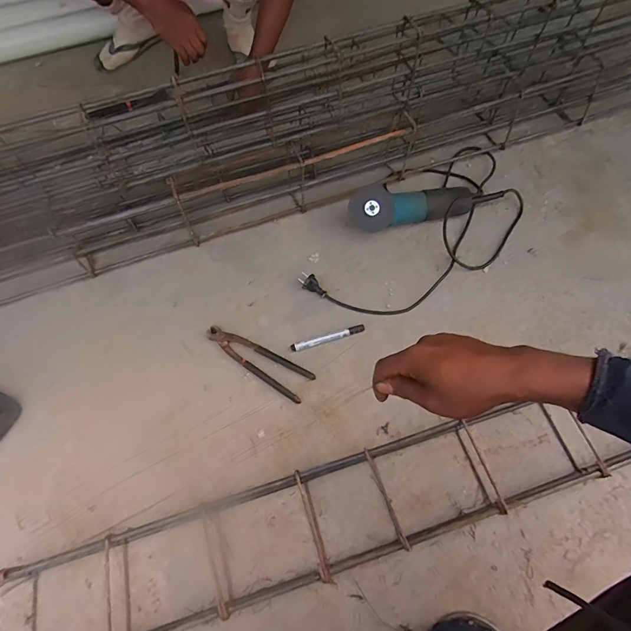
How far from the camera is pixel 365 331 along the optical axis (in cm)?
73.9

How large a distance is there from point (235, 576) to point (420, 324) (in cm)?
51.9

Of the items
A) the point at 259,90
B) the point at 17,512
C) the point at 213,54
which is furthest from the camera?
the point at 213,54

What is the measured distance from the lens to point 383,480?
62.9 centimetres

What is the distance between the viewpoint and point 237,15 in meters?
1.046

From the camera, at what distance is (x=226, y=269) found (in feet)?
2.774

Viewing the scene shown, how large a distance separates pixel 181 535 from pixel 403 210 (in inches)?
28.40

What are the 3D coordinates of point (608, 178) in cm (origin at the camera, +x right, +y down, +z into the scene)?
(65.7, -30.6, 86.9)

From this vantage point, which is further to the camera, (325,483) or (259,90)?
(259,90)

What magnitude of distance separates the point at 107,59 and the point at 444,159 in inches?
41.57

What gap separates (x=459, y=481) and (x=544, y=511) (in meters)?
0.129

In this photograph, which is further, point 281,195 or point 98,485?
point 281,195

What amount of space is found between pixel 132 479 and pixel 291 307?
41.4cm

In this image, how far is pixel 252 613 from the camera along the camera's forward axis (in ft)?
1.832

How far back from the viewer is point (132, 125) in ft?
3.342

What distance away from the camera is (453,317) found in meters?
0.753

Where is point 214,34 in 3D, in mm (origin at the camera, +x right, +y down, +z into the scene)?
(-287, -802, 1107)

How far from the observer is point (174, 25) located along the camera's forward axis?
32.47 inches

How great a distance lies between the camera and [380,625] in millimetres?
544

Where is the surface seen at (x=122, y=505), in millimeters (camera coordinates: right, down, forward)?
(-316, 310, 634)

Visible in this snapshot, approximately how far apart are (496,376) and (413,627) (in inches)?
16.96

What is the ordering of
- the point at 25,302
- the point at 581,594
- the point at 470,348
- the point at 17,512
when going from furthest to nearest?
the point at 25,302, the point at 17,512, the point at 581,594, the point at 470,348

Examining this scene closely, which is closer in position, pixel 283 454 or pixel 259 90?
pixel 283 454
